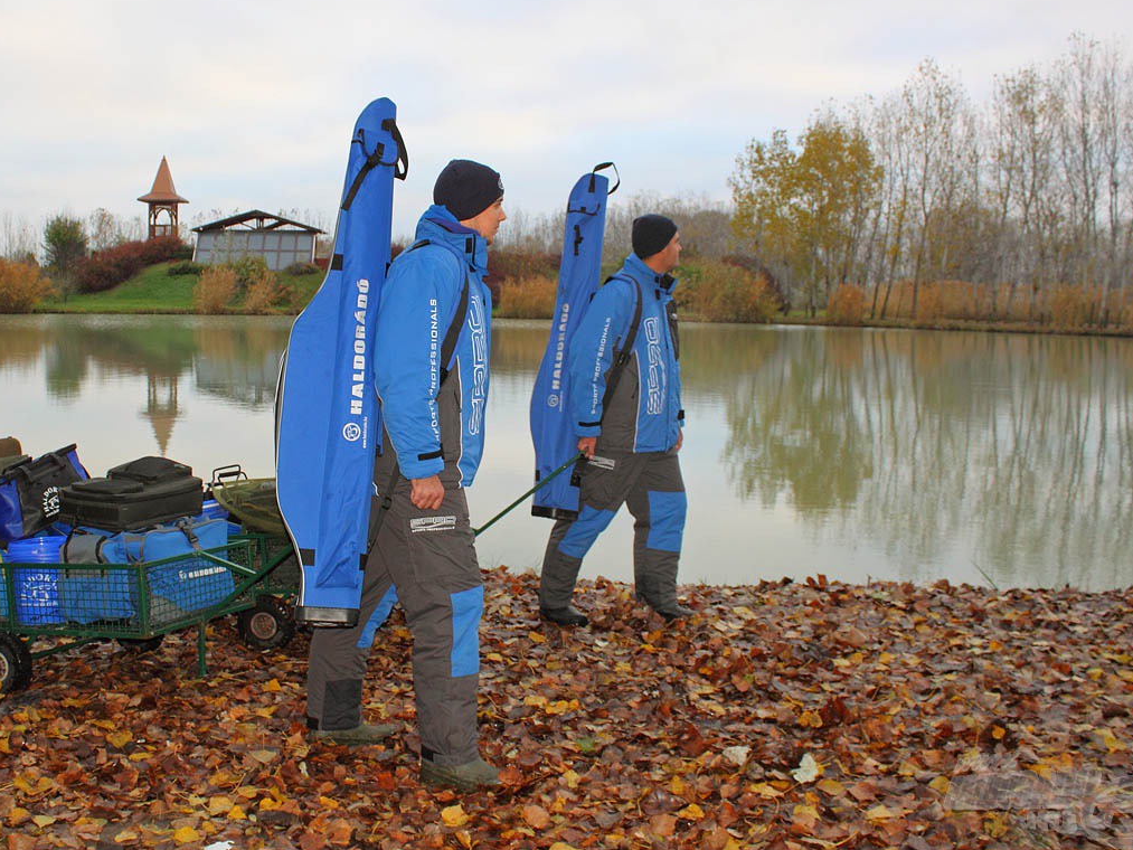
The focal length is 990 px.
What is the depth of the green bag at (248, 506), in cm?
497.3
